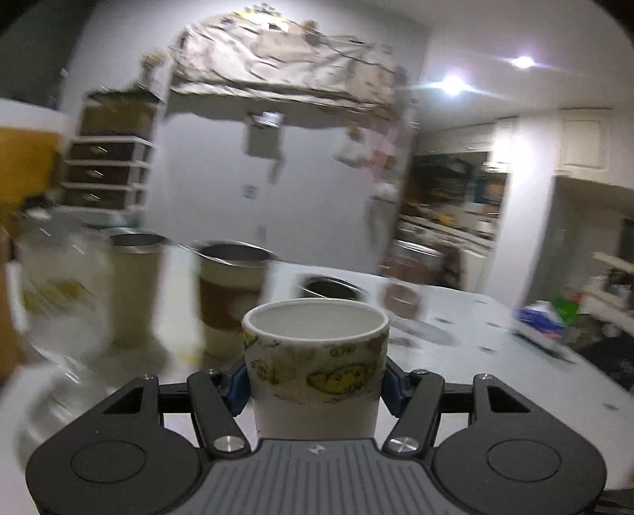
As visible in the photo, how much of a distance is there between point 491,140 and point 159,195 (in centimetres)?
244.5

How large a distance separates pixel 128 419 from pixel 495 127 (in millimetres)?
2686

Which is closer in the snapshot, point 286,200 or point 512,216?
point 286,200

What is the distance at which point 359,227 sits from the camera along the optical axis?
130.6 cm

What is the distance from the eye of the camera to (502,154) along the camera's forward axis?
178.0 centimetres

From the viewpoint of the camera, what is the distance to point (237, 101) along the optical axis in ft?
3.337

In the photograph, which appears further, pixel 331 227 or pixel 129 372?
pixel 331 227

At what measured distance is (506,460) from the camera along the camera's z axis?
47mm

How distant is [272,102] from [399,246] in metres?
0.981

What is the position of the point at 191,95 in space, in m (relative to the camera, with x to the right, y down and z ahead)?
(-0.528, -0.818, 0.966)

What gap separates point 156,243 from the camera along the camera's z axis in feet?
0.884

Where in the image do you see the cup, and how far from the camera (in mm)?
(316, 352), 93 mm

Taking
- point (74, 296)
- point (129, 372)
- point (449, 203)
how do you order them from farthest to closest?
point (449, 203)
point (129, 372)
point (74, 296)

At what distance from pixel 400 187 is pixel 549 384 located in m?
1.115

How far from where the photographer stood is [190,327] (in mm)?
319

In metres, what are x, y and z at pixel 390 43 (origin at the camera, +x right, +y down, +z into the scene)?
(0.353, -1.175, 1.013)

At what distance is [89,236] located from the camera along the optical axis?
0.555 ft

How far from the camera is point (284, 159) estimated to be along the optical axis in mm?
1149
